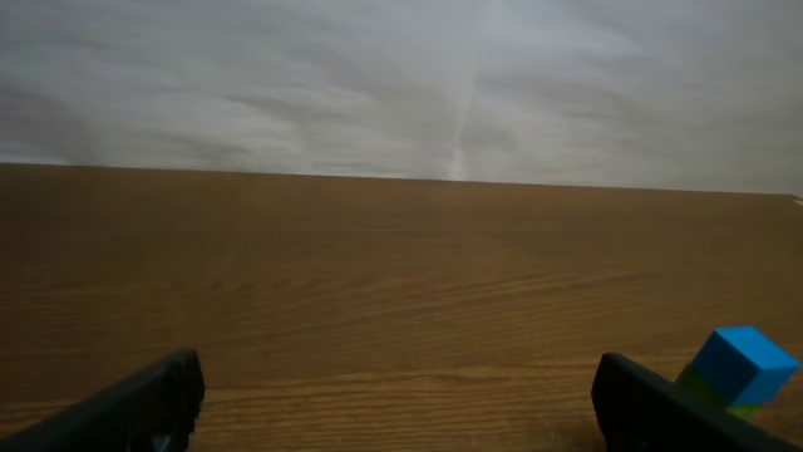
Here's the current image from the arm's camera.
**To grab the blue cube near (743, 364), do I steer left or right? Tell me briefly.**
Right, judging by the image.

**Would moving the gripper 0.037 m in its pointing direction leave it still before the blue cube near (743, 364)? Return a boolean.**
true

